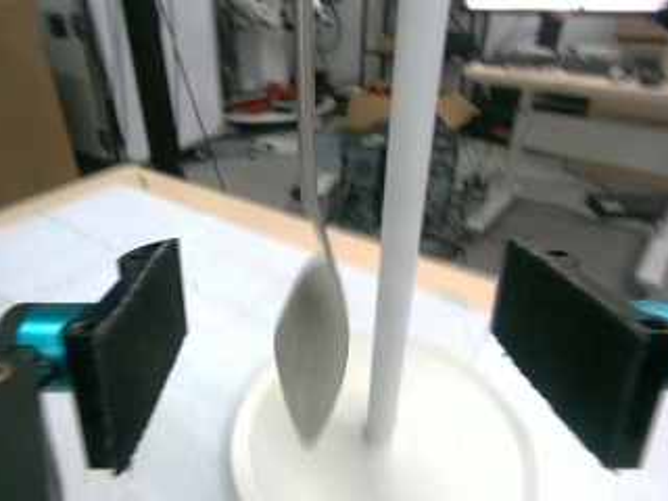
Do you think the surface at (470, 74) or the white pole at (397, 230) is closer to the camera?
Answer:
the white pole at (397, 230)
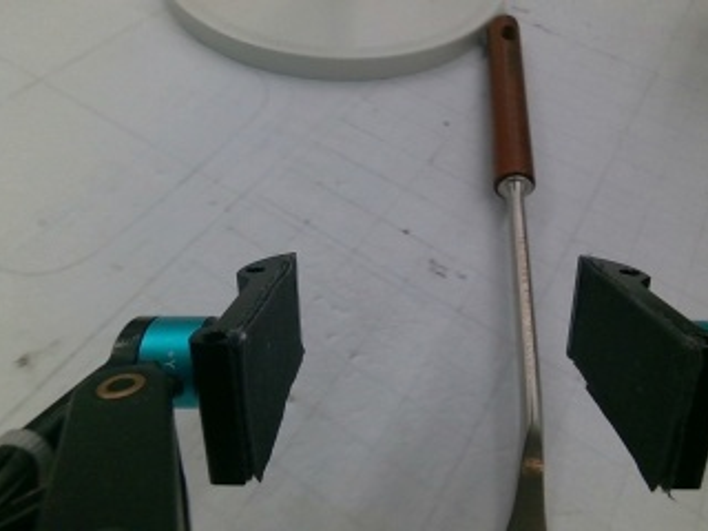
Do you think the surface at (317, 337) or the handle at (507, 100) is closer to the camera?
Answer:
the surface at (317, 337)
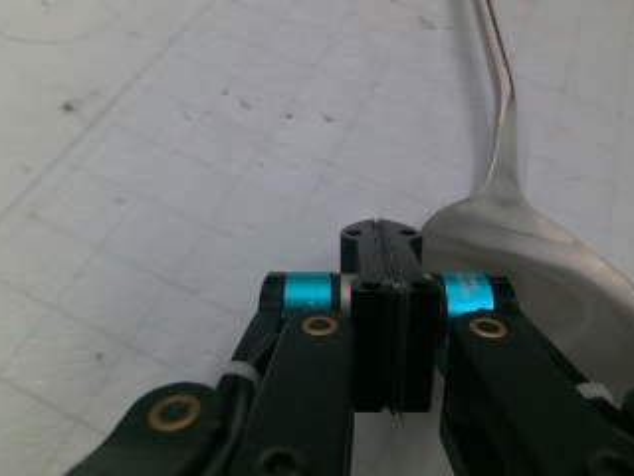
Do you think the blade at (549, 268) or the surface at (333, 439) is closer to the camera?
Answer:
the surface at (333, 439)
